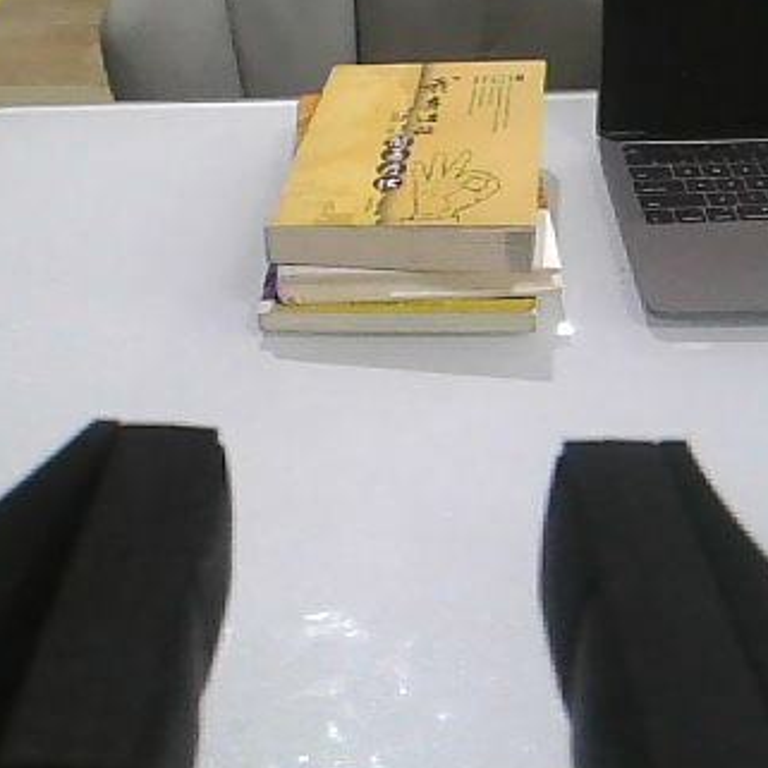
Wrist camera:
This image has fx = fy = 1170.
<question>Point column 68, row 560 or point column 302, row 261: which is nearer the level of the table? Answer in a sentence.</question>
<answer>Of point column 68, row 560 and point column 302, row 261, point column 302, row 261 is lower.</answer>
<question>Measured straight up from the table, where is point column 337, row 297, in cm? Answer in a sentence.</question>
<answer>Point column 337, row 297 is 2.0 cm above the table.</answer>
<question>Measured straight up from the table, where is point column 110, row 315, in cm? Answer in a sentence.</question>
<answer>Relative to the table, the height of point column 110, row 315 is 0.0 cm.</answer>
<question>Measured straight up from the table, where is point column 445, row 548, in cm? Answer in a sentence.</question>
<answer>Point column 445, row 548 is 0.0 cm above the table.</answer>
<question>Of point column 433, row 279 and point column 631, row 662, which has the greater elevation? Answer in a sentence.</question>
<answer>The one that's higher is point column 631, row 662.</answer>
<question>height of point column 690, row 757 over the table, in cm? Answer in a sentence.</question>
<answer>Point column 690, row 757 is 32.6 cm above the table.</answer>
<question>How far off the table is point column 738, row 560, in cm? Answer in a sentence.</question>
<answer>Point column 738, row 560 is 31.9 cm above the table.</answer>
